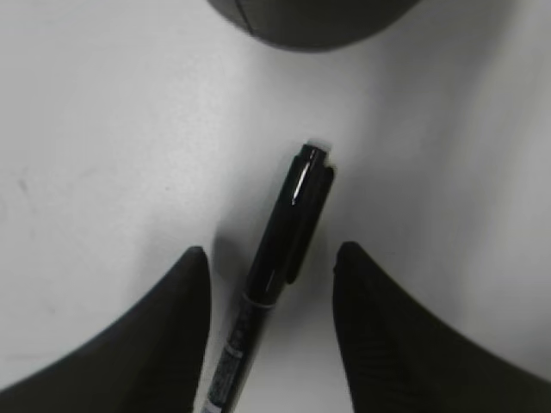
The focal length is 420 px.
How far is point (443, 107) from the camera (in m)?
0.122
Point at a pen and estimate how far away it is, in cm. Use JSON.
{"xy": [274, 258], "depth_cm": 12.5}
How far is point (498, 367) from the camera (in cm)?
6.5
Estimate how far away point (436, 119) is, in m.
0.123
